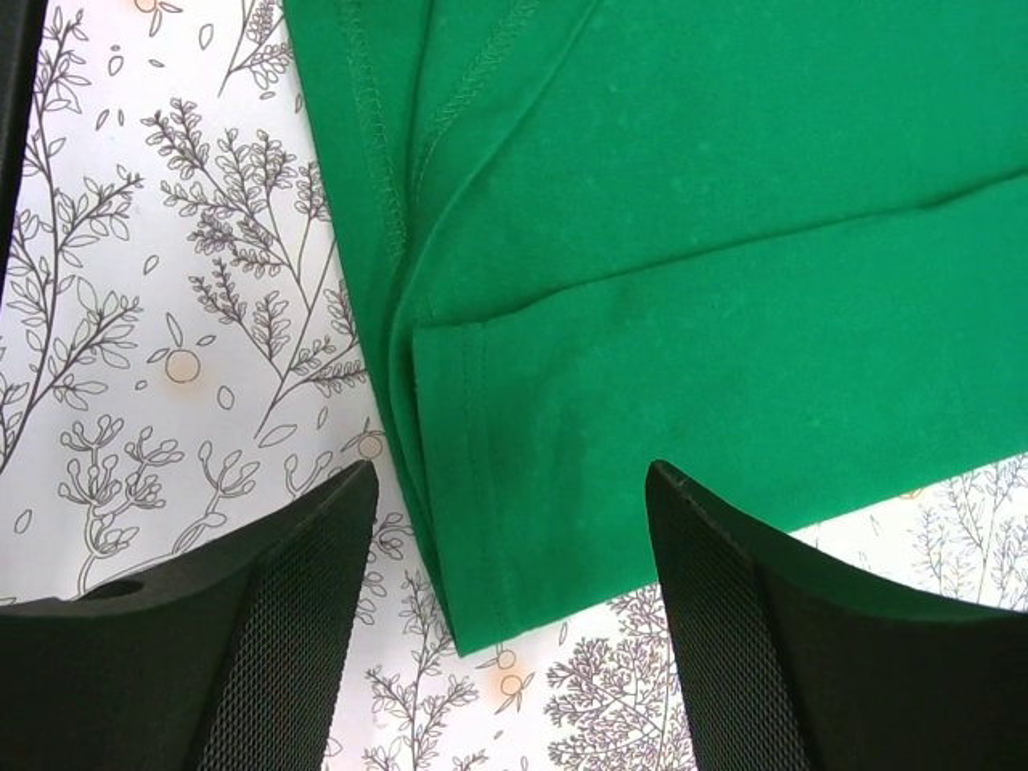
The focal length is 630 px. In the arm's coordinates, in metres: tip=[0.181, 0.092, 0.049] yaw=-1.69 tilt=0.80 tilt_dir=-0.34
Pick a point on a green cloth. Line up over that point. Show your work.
Green cloth: pixel (709, 236)
Going straight down, the gripper lands at: (485, 447)
Gap right in the picture ≈ 0.070 m
Gap up in the picture ≈ 0.062 m
Picture right, in the arm's axes = (cos(yaw), sin(yaw)) = (cos(-1.69), sin(-1.69)) = (-0.119, -0.993)
Picture up, in the arm's axes = (-sin(yaw), cos(yaw)) = (0.993, -0.119)
Move = gap right × picture right + gap up × picture up = 0.070 × (-0.119, -0.993) + 0.062 × (0.993, -0.119) = (0.053, -0.077) m
New position = tip + move = (0.181, 0.092) + (0.053, -0.077) = (0.234, 0.015) m
Length of the move = √(0.053² + (-0.077)²) = 0.093 m
Lined up before moving (within 0.02 m)? 0.093 ≥ 0.02, so no
